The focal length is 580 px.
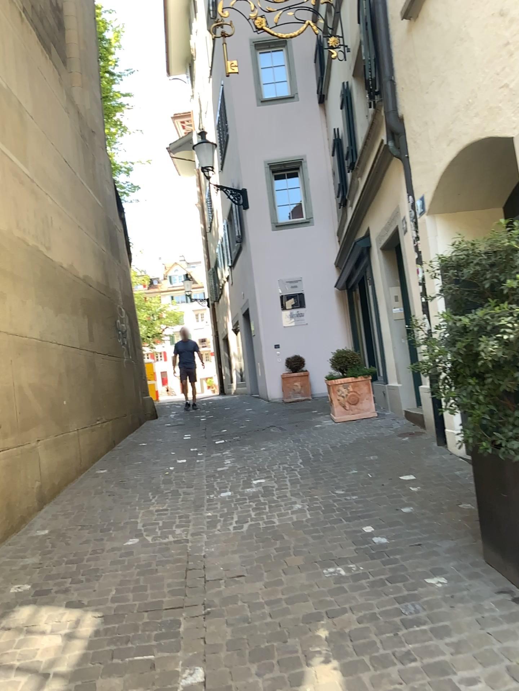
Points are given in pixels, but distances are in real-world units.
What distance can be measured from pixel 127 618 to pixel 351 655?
113cm

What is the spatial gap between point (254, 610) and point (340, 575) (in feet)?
1.66

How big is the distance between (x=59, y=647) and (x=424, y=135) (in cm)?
429

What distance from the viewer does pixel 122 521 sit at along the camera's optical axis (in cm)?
428

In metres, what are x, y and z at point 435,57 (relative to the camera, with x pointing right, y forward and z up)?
(1.32, 4.39, 2.17)

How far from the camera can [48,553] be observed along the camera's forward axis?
12.2 feet

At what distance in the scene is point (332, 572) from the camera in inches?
119

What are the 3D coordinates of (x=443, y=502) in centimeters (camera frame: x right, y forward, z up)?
(123, 389, -107)

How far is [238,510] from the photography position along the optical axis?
4312mm

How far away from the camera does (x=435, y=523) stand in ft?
11.5

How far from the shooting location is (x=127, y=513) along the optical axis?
4473 millimetres

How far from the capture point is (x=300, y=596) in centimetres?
280

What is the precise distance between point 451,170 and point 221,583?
336 cm

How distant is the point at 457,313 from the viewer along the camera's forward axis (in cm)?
275

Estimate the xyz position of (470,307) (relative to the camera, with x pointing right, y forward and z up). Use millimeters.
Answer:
(959, 2652, 164)

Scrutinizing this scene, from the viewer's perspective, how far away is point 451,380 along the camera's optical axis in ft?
8.93
